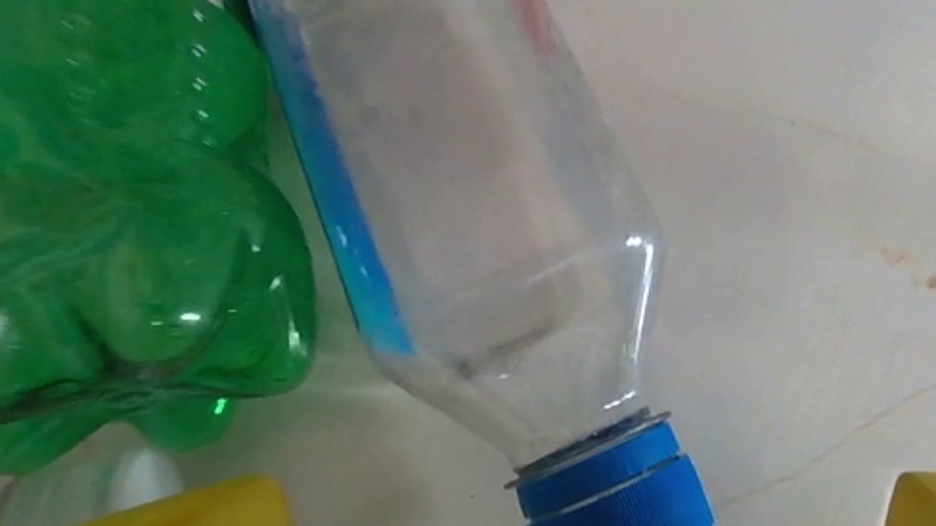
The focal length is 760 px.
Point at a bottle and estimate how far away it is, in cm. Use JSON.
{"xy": [490, 226], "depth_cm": 12.0}
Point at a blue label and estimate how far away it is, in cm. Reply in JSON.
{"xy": [368, 284], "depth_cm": 12.2}
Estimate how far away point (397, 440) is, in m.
0.157
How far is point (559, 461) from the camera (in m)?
0.120
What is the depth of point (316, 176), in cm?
12.8
